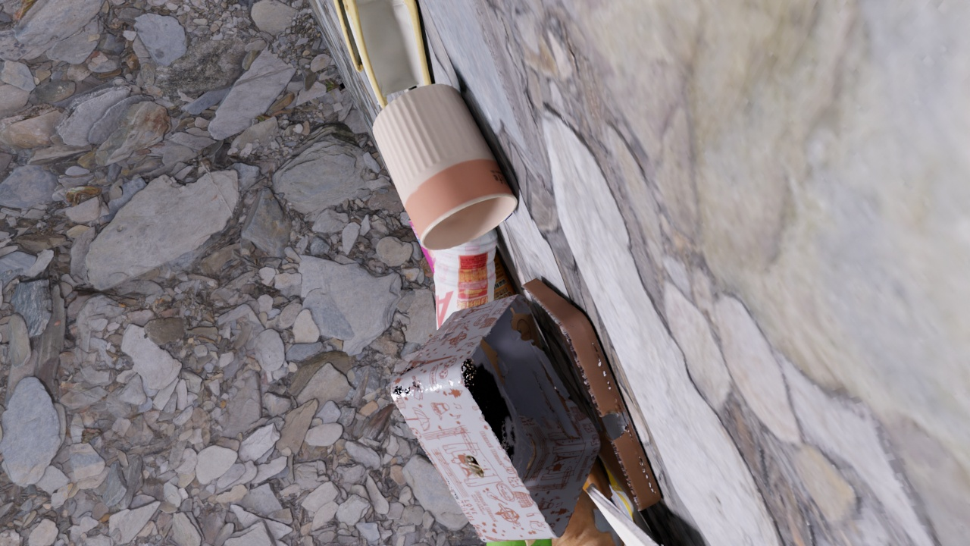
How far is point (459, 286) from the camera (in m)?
0.725
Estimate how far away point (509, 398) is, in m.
0.501
